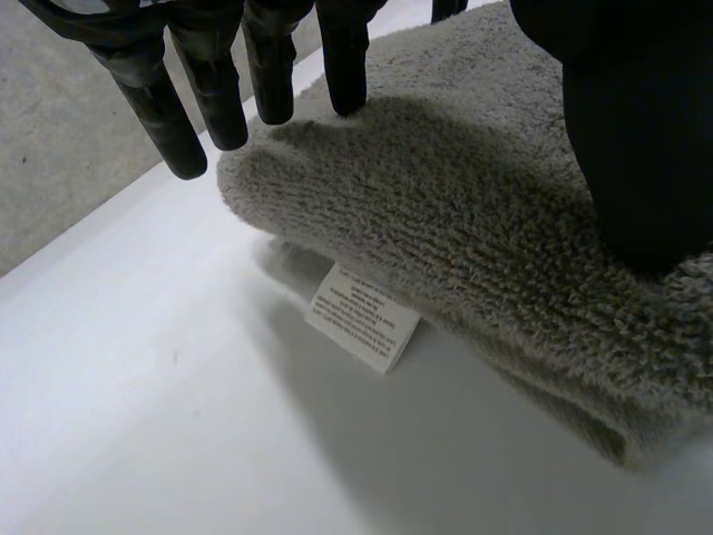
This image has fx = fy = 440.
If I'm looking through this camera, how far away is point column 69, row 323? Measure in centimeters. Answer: 31.4 cm.
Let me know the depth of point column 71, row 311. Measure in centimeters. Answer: 33.2 cm.
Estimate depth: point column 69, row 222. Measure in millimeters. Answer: 625 mm.
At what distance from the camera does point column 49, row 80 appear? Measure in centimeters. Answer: 56.5 cm.
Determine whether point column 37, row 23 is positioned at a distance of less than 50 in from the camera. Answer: Yes.
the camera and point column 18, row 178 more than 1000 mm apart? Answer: No.
